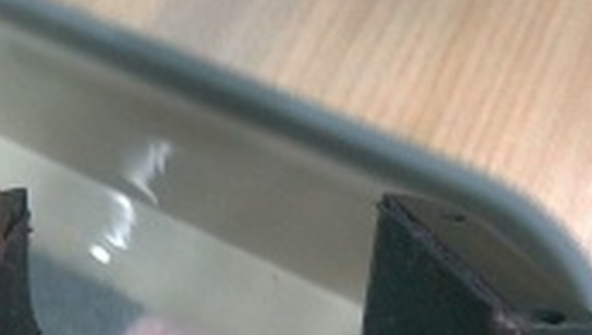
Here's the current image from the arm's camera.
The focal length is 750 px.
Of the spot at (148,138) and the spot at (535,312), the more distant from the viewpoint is the spot at (148,138).
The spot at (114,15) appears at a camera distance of 27 centimetres.
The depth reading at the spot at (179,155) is 20 centimetres.
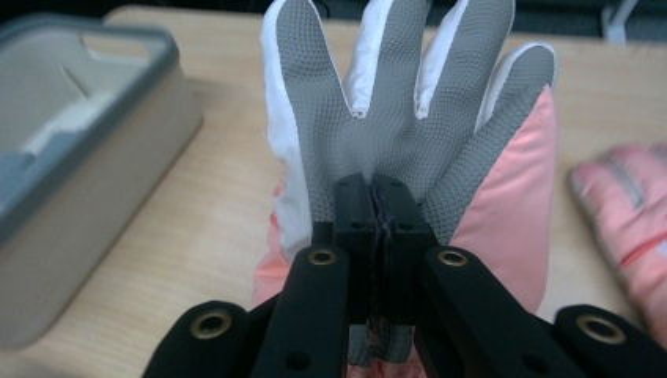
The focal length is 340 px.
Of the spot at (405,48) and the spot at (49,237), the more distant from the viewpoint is the spot at (49,237).
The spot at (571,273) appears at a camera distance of 23 centimetres.
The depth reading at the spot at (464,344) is 5 centimetres.
